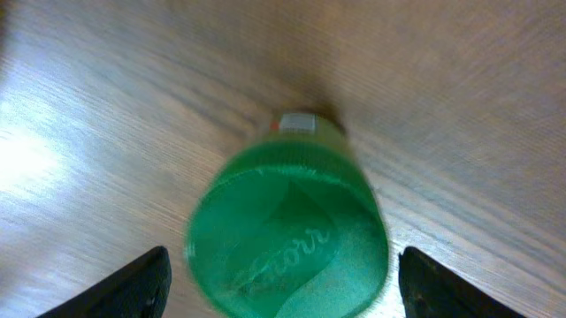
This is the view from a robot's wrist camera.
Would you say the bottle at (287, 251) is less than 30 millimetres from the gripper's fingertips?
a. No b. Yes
b

